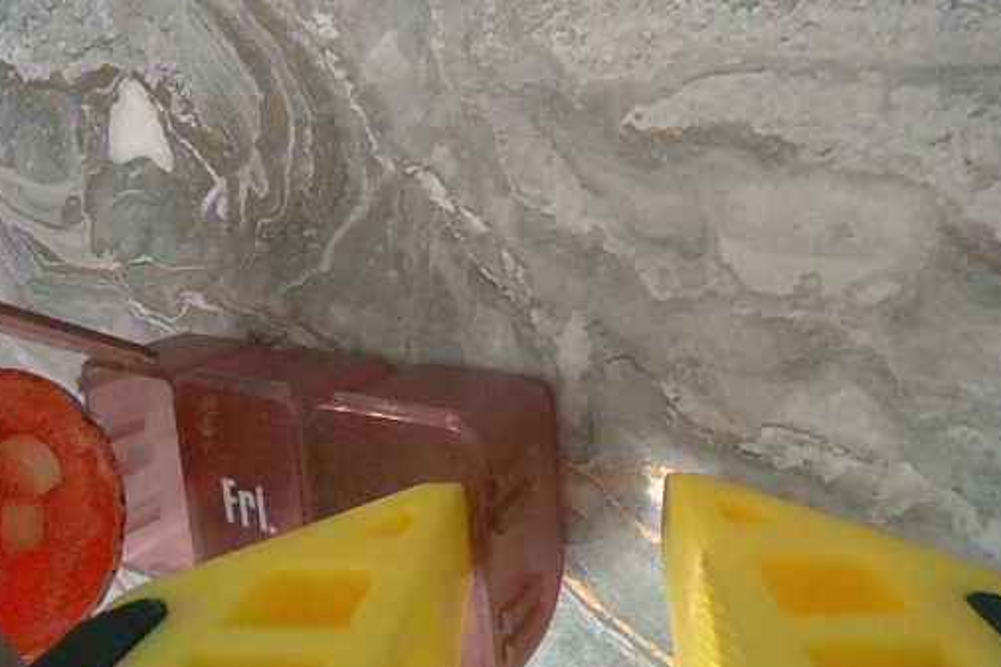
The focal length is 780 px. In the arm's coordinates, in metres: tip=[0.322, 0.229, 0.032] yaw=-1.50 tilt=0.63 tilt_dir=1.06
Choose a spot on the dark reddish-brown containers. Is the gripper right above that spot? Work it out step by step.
Dark reddish-brown containers: pixel (418, 440)
Spot straight below the gripper: (629, 464)
Error right in the image ≈ -0.020 m
Error up in the image ≈ 0.007 m
Image right, in the arm's axes = (cos(yaw), sin(yaw)) = (cos(-1.50), sin(-1.50)) = (0.071, -0.997)
Image up, in the arm's axes = (-sin(yaw), cos(yaw)) = (0.997, 0.071)
Move = error right · image right + error up · image up = -0.020 · (0.071, -0.997) + 0.007 · (0.997, 0.071) = (0.006, 0.020) m
Goal = tip + move = (0.322, 0.229) + (0.006, 0.020) = (0.328, 0.249) m
Distance to move = √(0.006² + 0.020²) = 0.021 m
Lined up (within 0.02 m)? 0.021 ≥ 0.02, so no
